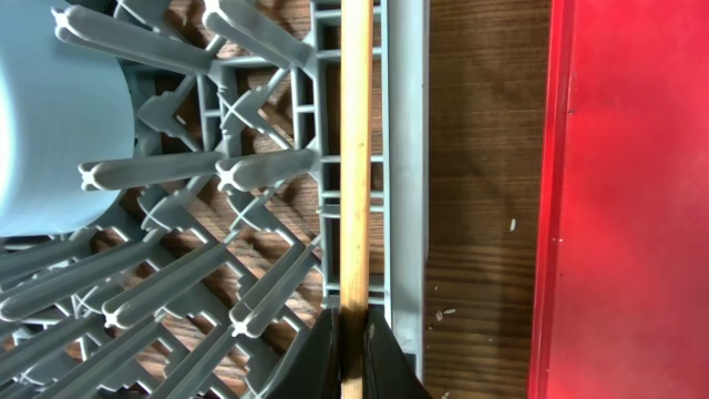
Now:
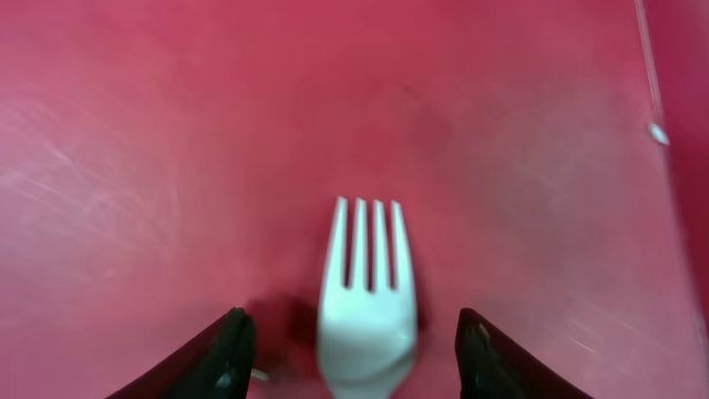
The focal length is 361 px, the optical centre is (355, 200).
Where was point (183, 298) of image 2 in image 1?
out of view
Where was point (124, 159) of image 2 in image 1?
out of view
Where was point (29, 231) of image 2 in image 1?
out of view
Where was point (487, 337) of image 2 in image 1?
on the gripper
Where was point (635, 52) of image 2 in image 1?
out of view
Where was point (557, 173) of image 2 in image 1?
out of view
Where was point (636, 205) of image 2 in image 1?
out of view
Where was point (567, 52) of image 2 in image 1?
out of view
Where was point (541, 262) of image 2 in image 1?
out of view
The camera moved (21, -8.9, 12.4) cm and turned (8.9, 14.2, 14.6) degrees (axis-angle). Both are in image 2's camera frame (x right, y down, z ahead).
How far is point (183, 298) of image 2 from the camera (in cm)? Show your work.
In image 1: out of view, so can't triangulate
Depth by eye ≈ 9.5 cm
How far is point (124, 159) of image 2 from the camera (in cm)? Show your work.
In image 1: out of view, so can't triangulate
Depth by eye ≈ 9.2 cm
